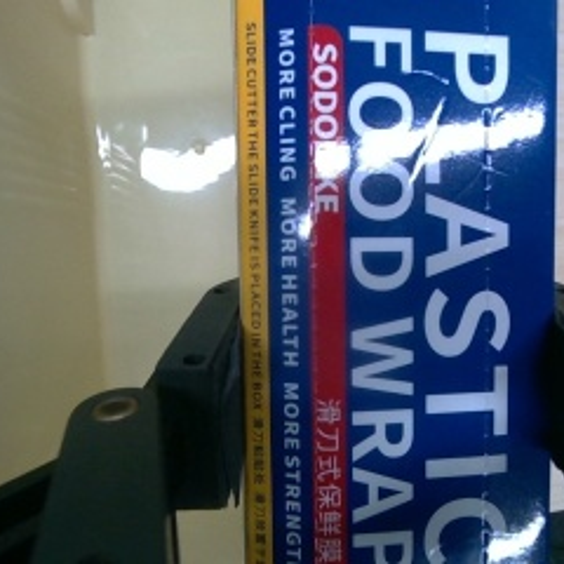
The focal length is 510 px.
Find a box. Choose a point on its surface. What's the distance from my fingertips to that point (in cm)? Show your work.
Where the fingertips would meet: pixel (379, 316), depth: about 11.4 cm
Box: pixel (395, 90), depth: about 8.2 cm
Ahead = object depth - fingertip depth = 8.2 - 11.4 = -3.2 cm
Right of the fingertips: about 0.0 cm
Down from the fingertips: about -3.8 cm
Straight-line distance = sqrt(ahead^2 + right^2 + down^2) = sqrt((-3.2)^2 + 0.0^2 + (-3.8)^2) = 5.0 cm
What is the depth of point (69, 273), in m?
0.290
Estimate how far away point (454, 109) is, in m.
0.084
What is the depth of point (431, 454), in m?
0.086
